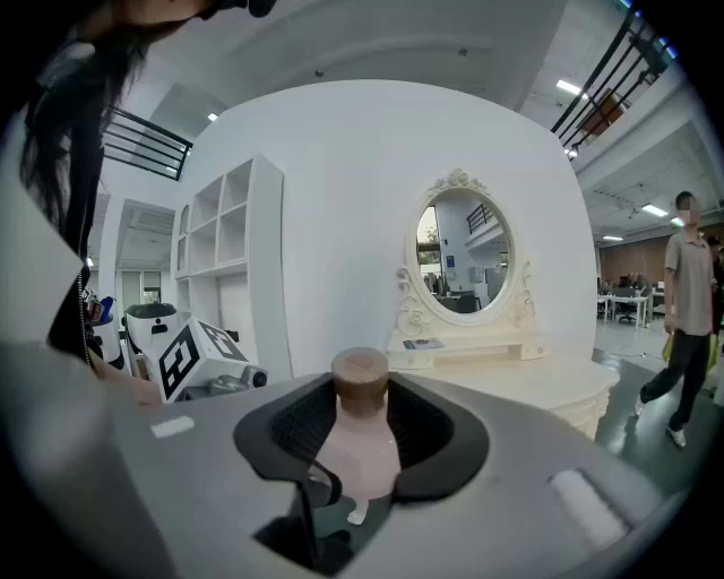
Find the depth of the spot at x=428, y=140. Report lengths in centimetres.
69.3
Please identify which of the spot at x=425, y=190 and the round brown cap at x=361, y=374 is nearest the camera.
round brown cap at x=361, y=374
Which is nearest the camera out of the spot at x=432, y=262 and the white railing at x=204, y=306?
white railing not visible
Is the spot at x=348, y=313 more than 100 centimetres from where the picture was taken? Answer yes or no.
no
